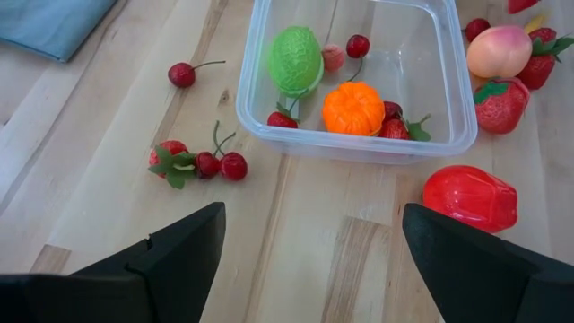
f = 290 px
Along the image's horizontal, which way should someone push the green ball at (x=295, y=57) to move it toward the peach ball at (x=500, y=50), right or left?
Right.
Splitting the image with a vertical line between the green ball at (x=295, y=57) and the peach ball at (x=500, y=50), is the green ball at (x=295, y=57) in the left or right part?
Left.
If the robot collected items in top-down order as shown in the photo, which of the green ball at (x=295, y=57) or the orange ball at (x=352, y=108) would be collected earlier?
The green ball.
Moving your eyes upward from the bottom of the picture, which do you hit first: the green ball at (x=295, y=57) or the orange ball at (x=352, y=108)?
The orange ball.
